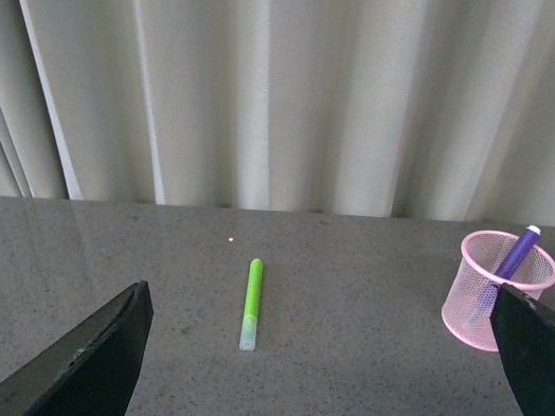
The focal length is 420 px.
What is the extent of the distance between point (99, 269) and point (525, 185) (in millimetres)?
639

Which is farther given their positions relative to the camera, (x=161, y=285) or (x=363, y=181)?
(x=363, y=181)

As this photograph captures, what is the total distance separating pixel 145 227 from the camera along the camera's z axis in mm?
610

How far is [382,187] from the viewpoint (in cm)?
63.4

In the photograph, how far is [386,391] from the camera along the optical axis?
0.389 m

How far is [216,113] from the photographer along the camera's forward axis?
60.3cm

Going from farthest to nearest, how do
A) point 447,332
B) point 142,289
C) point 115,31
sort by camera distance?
1. point 115,31
2. point 447,332
3. point 142,289

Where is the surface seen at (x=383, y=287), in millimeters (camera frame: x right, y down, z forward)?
(130, 97, 514)

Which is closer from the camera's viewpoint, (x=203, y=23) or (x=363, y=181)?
(x=203, y=23)

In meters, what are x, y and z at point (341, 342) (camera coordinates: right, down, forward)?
(0.067, 0.139, 0.436)

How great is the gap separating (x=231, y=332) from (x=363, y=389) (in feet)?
0.470

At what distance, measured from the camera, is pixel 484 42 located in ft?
1.732

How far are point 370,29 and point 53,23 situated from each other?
38.7cm

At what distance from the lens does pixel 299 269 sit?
0.538 metres

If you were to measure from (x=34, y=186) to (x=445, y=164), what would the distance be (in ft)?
2.062

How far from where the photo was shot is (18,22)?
52.5 cm

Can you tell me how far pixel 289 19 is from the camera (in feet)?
1.670

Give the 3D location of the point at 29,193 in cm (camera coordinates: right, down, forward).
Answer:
(-39.4, -2.4, 66.8)

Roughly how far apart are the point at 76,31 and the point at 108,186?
9.32 inches

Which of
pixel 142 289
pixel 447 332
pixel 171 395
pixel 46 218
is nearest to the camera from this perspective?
pixel 142 289

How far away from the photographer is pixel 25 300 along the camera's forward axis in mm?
471

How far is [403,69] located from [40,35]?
445 millimetres

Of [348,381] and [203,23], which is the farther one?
[203,23]
